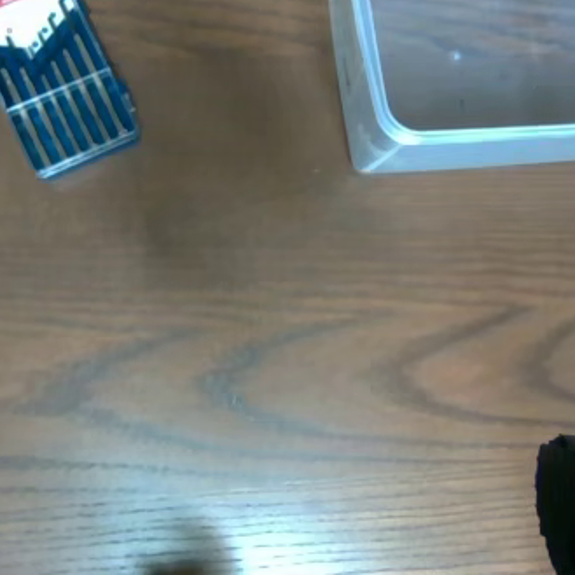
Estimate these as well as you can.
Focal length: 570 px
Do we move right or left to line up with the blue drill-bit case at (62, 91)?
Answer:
left
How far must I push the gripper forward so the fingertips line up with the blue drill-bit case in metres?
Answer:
~0.293 m
